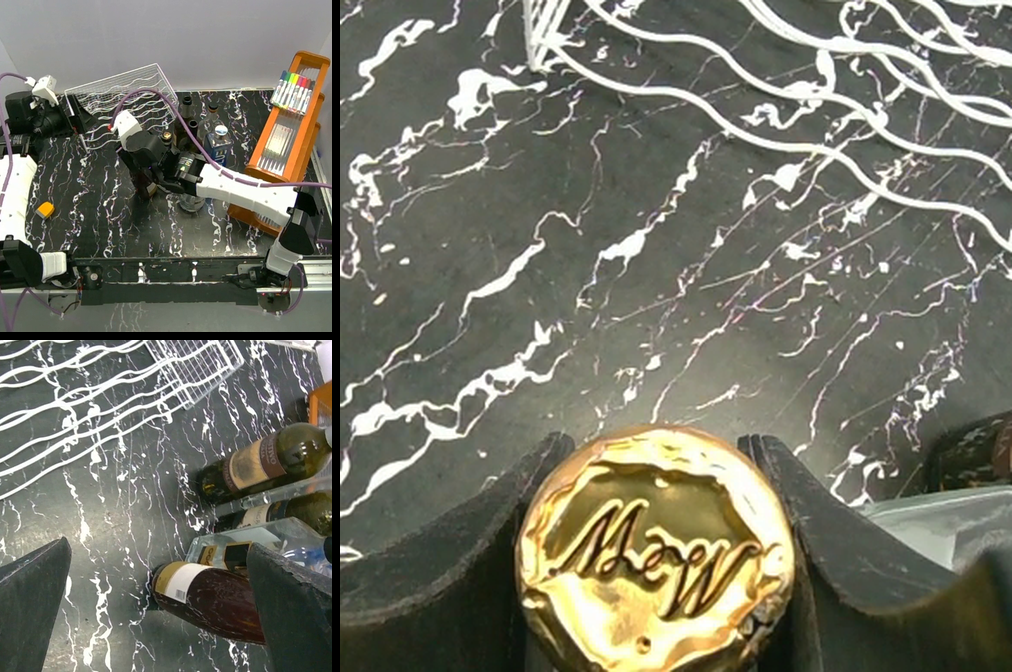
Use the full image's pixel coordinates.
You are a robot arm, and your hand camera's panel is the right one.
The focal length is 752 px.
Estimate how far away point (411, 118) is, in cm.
41.8
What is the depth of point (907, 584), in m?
0.074
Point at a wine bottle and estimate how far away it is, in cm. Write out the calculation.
Position in the image: (655, 564)
Edge pixels: (537, 637), (775, 492)
Span in pixels = sqrt((775 - 537)^2 + (637 - 492)^2) = 279 px
Actual span ≈ 3.3 cm
Distance from the camera = focal length * actual span / span in pixels = 752 * 3.3 / 279 = 8.9 cm
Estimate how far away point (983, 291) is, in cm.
46.2
